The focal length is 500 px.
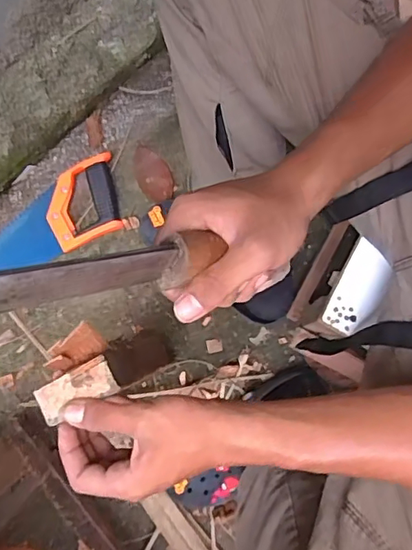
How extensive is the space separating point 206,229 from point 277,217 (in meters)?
0.045

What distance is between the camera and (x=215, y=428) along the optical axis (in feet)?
1.225

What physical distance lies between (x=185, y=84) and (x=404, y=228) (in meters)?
0.309

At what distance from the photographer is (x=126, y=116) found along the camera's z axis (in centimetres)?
81.5

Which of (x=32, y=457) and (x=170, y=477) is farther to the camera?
(x=32, y=457)

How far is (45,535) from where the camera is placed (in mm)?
766

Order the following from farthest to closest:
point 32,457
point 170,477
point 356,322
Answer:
point 32,457 → point 356,322 → point 170,477

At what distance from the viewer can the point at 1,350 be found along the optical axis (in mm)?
776

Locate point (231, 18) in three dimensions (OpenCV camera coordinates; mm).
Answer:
(26, -261, 482)

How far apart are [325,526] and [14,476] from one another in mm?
409

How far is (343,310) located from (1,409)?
1.698 feet

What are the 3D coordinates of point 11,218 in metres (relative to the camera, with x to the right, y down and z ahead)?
(-0.310, -0.095, 0.809)

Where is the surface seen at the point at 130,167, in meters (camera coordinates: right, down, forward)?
(-0.121, -0.178, 0.802)

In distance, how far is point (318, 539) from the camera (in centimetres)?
41.0

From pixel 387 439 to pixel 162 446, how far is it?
6.13 inches

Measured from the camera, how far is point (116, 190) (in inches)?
31.63

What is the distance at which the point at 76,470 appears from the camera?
15.58 inches

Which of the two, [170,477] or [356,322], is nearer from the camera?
[170,477]

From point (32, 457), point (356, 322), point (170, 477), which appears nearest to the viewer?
point (170, 477)

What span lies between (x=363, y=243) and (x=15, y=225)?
1.723ft

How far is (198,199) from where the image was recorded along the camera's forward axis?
0.312m

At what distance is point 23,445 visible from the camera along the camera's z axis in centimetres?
67.9
